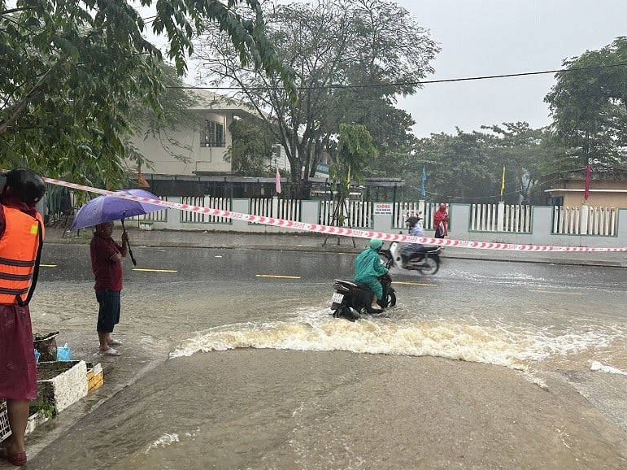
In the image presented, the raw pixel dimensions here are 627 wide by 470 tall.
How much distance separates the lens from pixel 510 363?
21.1 ft

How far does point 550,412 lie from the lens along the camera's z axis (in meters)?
4.83

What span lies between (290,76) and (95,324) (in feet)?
18.4

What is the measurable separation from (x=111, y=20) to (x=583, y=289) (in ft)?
38.2

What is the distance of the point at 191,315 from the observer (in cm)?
908

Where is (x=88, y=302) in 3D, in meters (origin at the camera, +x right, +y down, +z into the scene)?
(-3.66, 1.10, 9.78)

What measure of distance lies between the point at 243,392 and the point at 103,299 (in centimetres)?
226

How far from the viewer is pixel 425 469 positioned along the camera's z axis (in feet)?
12.3

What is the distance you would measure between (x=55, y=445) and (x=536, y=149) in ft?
171

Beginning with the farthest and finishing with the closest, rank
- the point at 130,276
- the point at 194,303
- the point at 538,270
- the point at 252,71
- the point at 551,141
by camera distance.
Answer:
the point at 551,141 > the point at 252,71 > the point at 538,270 > the point at 130,276 > the point at 194,303

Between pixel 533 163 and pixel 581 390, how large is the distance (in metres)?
48.4

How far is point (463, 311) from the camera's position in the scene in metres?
9.92

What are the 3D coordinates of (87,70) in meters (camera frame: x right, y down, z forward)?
(-1.60, -1.16, 4.24)

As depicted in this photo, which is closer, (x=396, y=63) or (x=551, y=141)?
(x=396, y=63)

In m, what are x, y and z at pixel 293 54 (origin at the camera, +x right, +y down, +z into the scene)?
(-0.86, -7.87, 26.48)

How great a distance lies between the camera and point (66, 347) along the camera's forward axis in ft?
19.3

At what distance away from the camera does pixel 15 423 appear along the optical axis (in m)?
3.64

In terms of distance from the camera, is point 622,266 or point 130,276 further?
point 622,266

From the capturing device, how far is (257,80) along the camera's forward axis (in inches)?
1058

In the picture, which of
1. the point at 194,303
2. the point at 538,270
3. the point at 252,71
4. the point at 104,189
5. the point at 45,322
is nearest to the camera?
the point at 104,189

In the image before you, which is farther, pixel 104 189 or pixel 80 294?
pixel 80 294

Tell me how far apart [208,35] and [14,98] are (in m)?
23.2

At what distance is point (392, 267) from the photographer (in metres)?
14.2
